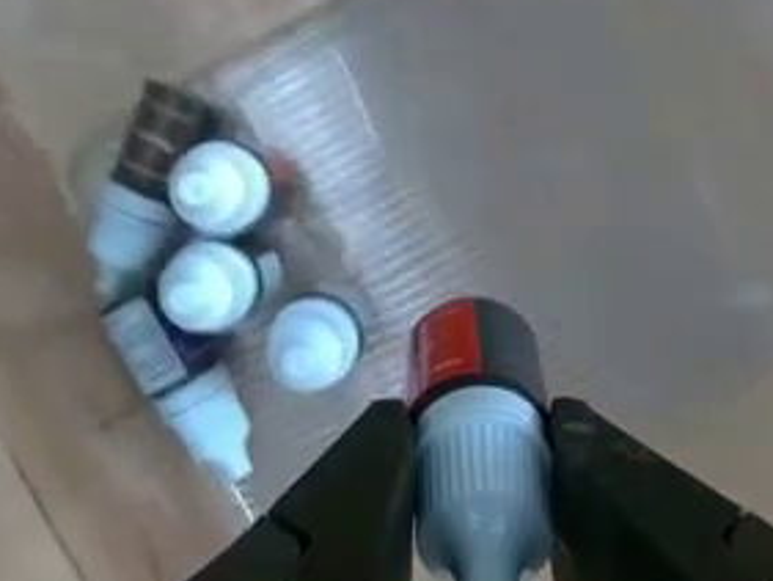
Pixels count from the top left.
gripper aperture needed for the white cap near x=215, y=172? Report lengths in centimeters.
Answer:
1.9 cm
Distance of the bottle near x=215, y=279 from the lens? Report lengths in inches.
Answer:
7.0 in
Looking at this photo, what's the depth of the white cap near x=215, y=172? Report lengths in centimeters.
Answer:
17.3 cm
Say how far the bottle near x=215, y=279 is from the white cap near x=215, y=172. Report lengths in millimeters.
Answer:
21 mm
